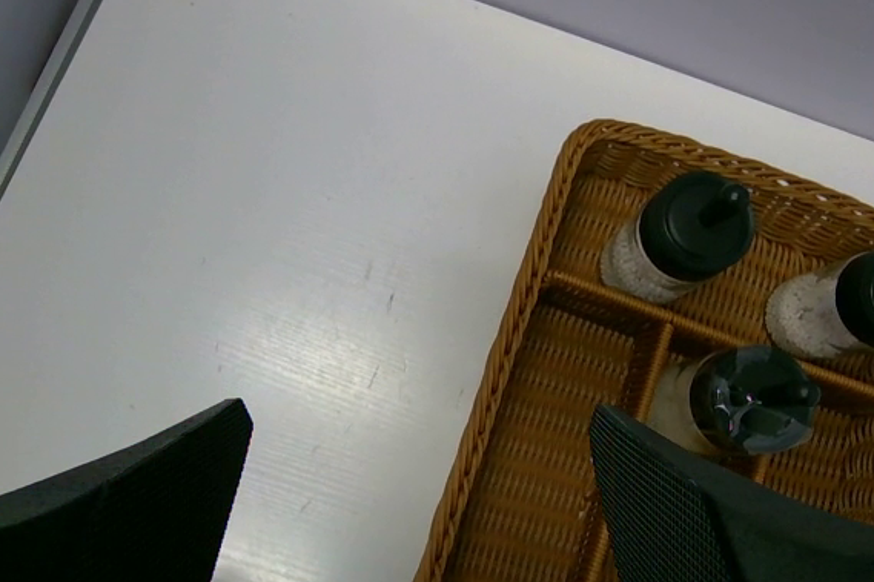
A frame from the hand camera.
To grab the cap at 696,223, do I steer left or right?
Right.
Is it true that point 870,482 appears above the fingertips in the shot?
No.
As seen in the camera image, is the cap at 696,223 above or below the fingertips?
Above.
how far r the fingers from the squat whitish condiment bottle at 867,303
Around 12.9 inches.
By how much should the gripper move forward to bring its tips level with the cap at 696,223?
Around 7.6 inches.
